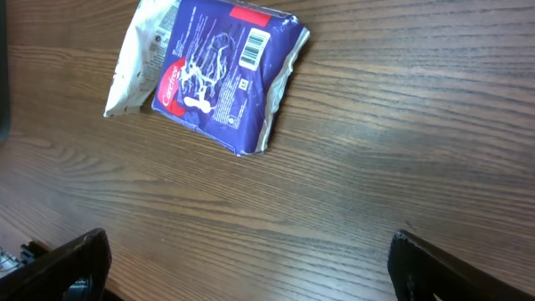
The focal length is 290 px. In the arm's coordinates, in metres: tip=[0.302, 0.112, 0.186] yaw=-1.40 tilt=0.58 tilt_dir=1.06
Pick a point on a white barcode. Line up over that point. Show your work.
White barcode: at (259, 36)
Spot straight below the gripper: (343, 162)
Error right in the picture ≈ -0.062 m
Error up in the picture ≈ 0.109 m
Picture right, in the arm's axes = (cos(yaw), sin(yaw)) = (cos(-1.40), sin(-1.40)) = (0.170, -0.985)
Picture up, in the arm's axes = (-sin(yaw), cos(yaw)) = (0.985, 0.170)
Move = error right * picture right + error up * picture up = -0.062 * (0.170, -0.985) + 0.109 * (0.985, 0.170) = (0.097, 0.080) m
Goal = tip + move = (0.302, 0.112) + (0.097, 0.080) = (0.399, 0.192) m
Distance to move = sqrt(0.097^2 + 0.080^2) = 0.126 m
Lined up before the move (within 0.02 m)? 0.126 >= 0.02, so no
